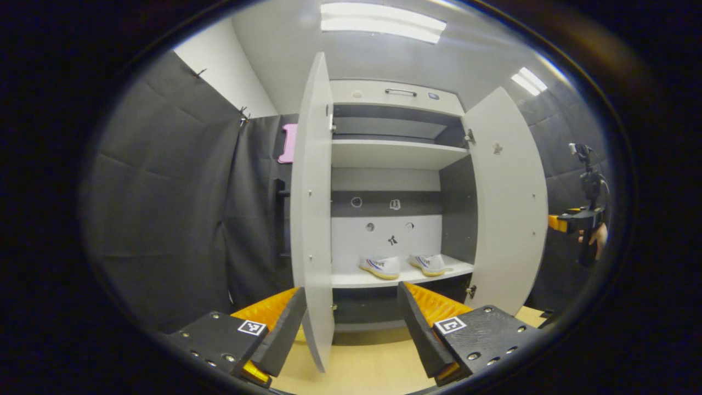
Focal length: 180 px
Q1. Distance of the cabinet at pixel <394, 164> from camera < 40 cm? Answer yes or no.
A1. no

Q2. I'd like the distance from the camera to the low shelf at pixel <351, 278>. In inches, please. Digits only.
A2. 20.4

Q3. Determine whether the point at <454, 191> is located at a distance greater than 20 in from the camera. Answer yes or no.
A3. yes

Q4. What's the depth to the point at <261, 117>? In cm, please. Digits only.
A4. 110.0

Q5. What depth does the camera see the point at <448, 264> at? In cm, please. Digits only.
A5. 56.2

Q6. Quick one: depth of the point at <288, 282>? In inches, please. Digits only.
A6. 36.6

